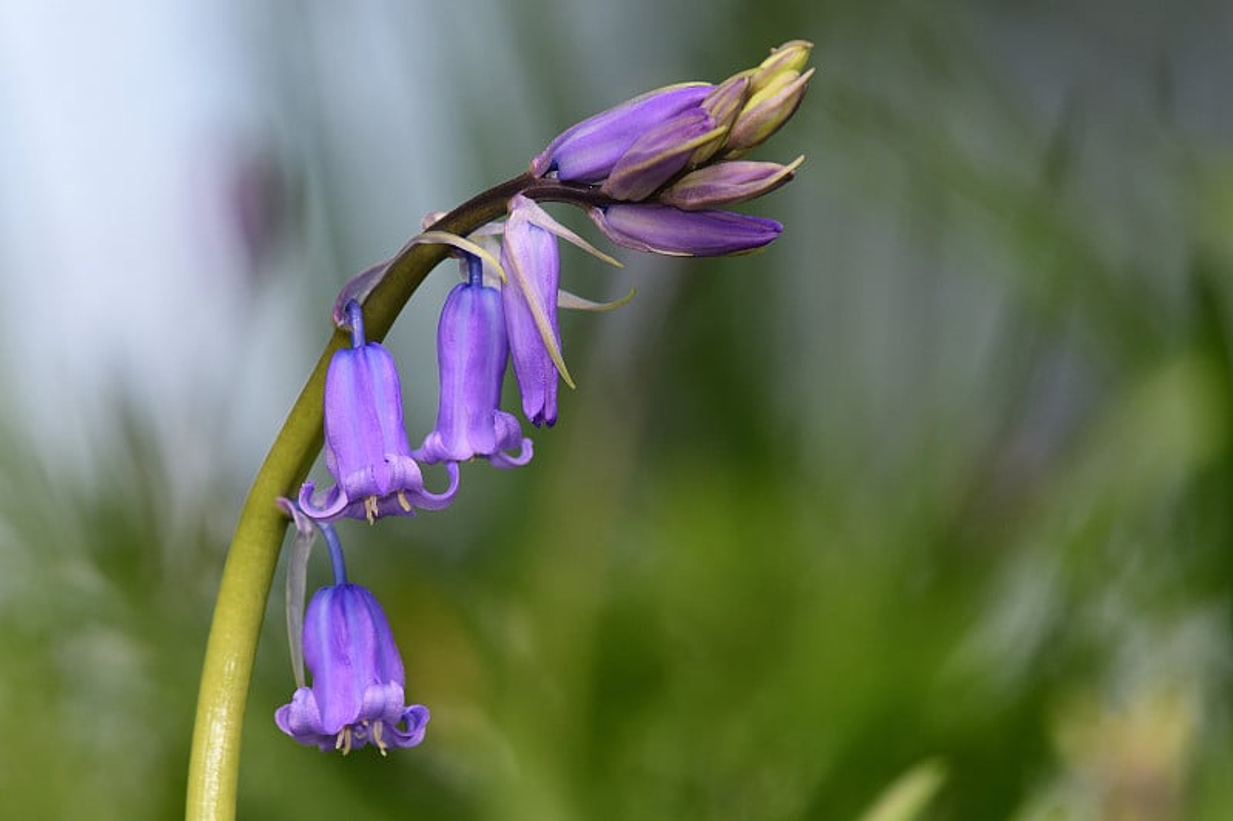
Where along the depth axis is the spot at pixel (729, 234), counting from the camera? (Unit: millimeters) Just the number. 220
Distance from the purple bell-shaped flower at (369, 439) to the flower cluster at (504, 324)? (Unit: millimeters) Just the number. 21
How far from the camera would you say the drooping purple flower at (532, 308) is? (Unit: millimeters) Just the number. 222
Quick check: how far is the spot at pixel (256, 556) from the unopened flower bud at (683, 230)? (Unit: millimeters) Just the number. 54
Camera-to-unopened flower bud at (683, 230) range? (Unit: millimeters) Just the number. 220
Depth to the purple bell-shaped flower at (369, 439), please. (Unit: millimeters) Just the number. 226
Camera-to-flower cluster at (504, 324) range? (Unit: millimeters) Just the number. 237
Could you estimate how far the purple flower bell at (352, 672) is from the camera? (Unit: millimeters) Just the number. 233
